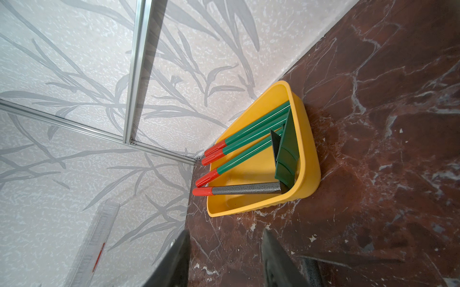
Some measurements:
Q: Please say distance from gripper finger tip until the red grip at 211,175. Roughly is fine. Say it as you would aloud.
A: forty-one centimetres
